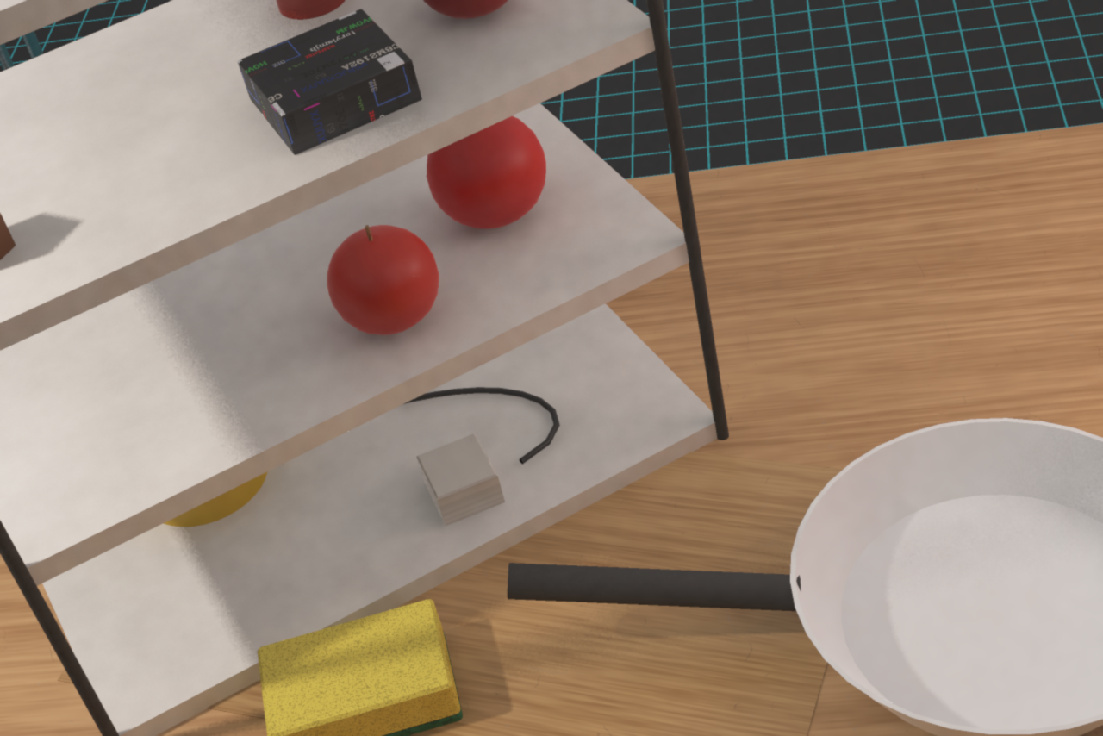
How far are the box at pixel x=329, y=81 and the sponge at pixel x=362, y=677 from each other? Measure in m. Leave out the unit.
0.35
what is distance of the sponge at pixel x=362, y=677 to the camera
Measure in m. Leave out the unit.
1.08
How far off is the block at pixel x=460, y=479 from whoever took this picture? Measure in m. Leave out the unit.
1.18
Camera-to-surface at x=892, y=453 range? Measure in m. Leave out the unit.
1.13
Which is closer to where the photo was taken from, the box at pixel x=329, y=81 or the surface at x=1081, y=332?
box at pixel x=329, y=81
